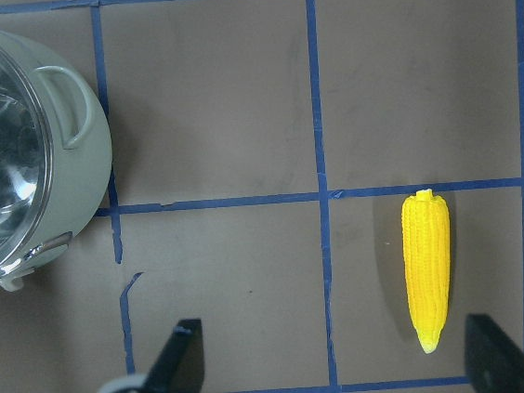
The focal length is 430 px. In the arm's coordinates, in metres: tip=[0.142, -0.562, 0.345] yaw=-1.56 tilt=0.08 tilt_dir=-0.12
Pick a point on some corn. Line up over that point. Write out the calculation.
Corn: at (425, 223)
Spot straight below the gripper: (309, 214)
Error right in the image ≈ 0.123 m
Error up in the image ≈ -0.007 m
Image right, in the arm's axes = (cos(yaw), sin(yaw)) = (cos(-1.56), sin(-1.56)) = (0.011, -1.000)
Image up, in the arm's axes = (-sin(yaw), cos(yaw)) = (1.000, 0.011)
Move = error right * image right + error up * image up = 0.123 * (0.011, -1.000) + (-0.007) * (1.000, 0.011) = (-0.006, -0.123) m
Target = tip + move = (0.142, -0.562) + (-0.006, -0.123) = (0.136, -0.685) m
Distance to move = sqrt((-0.006)^2 + (-0.123)^2) = 0.123 m
Lined up already (within 0.02 m)? 0.123 >= 0.02, so no
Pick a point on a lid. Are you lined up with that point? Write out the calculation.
Lid: at (23, 132)
Spot straight below the gripper: (309, 214)
Error right in the image ≈ -0.302 m
Error up in the image ≈ 0.098 m
Image right, in the arm's axes = (cos(yaw), sin(yaw)) = (cos(-1.56), sin(-1.56)) = (0.011, -1.000)
Image up, in the arm's axes = (-sin(yaw), cos(yaw)) = (1.000, 0.011)
Move = error right * image right + error up * image up = -0.302 * (0.011, -1.000) + 0.098 * (1.000, 0.011) = (0.095, 0.303) m
Target = tip + move = (0.142, -0.562) + (0.095, 0.303) = (0.237, -0.259) m
Distance to move = sqrt(0.095^2 + 0.303^2) = 0.318 m
Lined up (within 0.02 m)? 0.318 >= 0.02, so no
